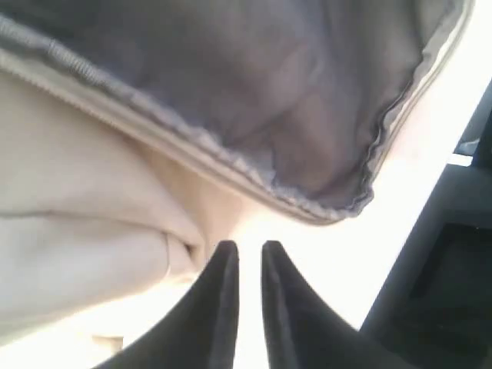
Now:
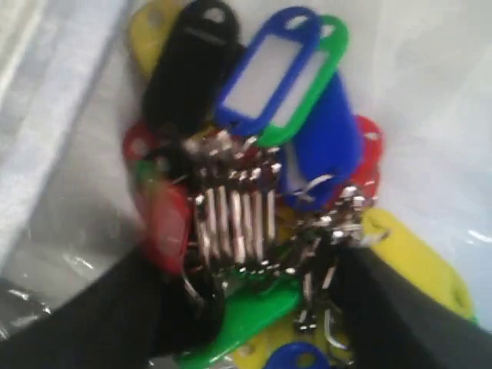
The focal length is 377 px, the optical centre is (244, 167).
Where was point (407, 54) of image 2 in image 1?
out of view
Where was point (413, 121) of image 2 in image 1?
out of view
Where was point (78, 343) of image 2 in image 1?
on the gripper
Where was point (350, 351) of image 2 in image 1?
on the gripper
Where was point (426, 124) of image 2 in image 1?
out of view
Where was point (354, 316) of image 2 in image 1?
on the gripper
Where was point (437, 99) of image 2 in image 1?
out of view
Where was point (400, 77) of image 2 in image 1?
out of view
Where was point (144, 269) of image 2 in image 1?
on the gripper
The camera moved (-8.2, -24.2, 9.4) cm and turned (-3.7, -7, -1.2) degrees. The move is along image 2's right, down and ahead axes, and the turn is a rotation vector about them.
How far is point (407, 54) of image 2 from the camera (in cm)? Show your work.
In image 1: out of view, so can't triangulate
Estimated depth ≈ 13.5 cm
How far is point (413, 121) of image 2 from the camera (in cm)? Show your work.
In image 1: out of view, so can't triangulate
Estimated depth ≈ 13.3 cm
